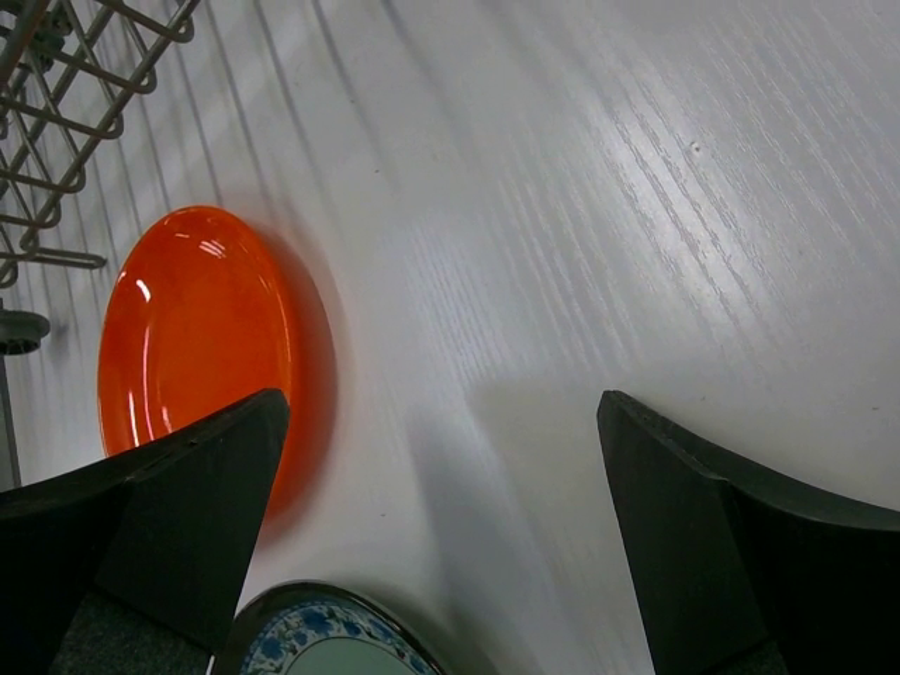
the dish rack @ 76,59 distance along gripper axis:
120 mm
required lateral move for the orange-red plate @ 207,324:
left
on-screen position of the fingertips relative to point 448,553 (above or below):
above
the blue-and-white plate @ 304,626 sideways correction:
left by 53 mm
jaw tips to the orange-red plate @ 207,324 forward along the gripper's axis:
84 mm
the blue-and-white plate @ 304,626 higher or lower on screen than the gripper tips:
lower
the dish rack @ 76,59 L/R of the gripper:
left
